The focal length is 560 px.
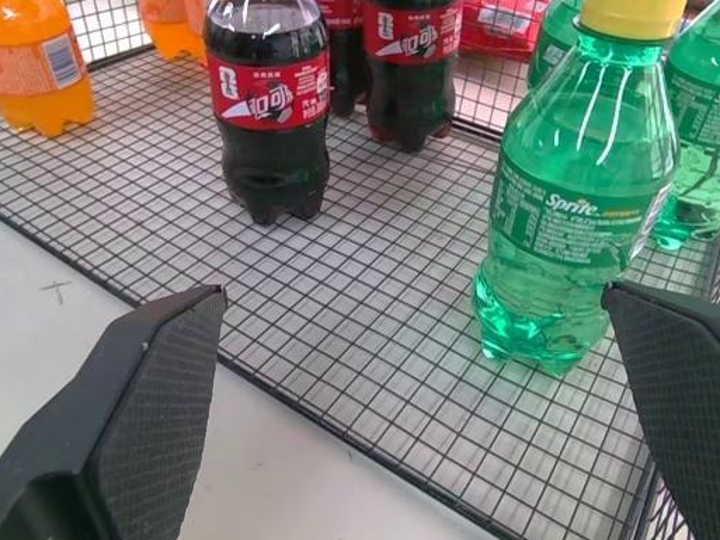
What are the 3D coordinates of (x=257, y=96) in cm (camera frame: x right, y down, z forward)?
(-5.0, -8.5, 27.2)

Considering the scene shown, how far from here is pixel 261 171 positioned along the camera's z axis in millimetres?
294

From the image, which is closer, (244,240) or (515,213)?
(515,213)

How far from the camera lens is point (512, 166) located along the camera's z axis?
19.8cm

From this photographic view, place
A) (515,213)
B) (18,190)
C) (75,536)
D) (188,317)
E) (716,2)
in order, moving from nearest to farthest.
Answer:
(75,536)
(188,317)
(515,213)
(716,2)
(18,190)

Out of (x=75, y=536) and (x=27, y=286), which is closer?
(x=75, y=536)

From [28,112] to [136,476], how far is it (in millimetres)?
394

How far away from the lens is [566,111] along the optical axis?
0.598ft

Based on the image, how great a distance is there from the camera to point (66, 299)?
28.5cm

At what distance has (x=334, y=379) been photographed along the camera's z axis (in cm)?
25.2

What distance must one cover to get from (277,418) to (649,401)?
0.573ft

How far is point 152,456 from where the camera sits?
0.229 ft

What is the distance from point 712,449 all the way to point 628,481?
17.1 centimetres

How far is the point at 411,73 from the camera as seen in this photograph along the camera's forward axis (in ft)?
1.15

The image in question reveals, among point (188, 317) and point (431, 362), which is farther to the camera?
point (431, 362)

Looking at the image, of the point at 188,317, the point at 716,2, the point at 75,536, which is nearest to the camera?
the point at 75,536

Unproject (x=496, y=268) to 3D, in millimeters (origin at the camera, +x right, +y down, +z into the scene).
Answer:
(57, -1, 229)

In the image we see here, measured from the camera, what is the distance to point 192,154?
39.1cm

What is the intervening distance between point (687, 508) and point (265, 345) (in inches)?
8.18

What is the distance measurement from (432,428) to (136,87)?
390mm

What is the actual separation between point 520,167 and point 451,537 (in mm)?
137

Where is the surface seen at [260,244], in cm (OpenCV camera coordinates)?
(-5.7, -1.4, 31.9)

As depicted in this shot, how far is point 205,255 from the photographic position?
0.31 meters
